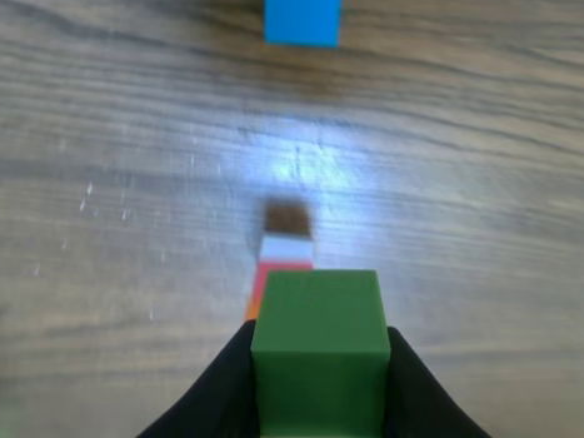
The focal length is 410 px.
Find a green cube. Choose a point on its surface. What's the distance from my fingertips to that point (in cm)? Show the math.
Where the fingertips would meet: at (319, 343), depth ≈ 9.9 cm
Green cube: at (322, 342), depth ≈ 7.6 cm
Forward = object depth - fingertip depth = 7.6 - 9.9 = -2.3 cm
Right of the fingertips ≈ 0.0 cm
Down from the fingertips ≈ -0.7 cm
Straight-line distance = sqrt(forward^2 + right^2 + down^2) = sqrt((-2.3)^2 + 0.0^2 + (-0.7)^2) = 2.4 cm
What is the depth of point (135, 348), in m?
0.25
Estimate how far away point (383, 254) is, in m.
0.22
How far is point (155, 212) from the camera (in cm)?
20.8
